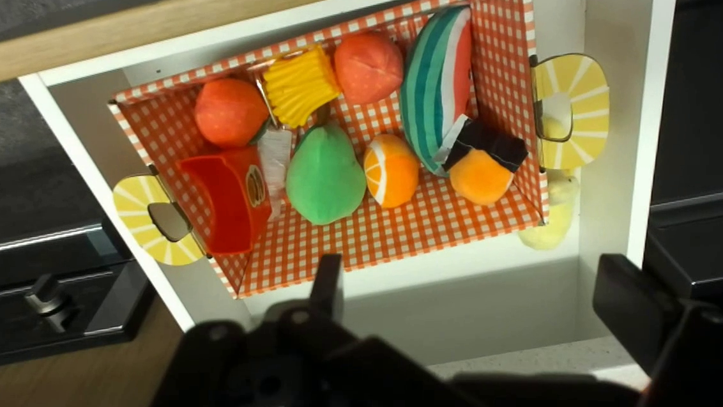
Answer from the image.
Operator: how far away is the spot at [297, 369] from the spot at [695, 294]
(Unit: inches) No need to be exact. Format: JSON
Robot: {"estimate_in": 16}
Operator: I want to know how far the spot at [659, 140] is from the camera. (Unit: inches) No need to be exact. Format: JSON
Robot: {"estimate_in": 22}
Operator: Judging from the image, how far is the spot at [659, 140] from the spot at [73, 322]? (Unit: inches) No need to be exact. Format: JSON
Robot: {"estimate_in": 29}
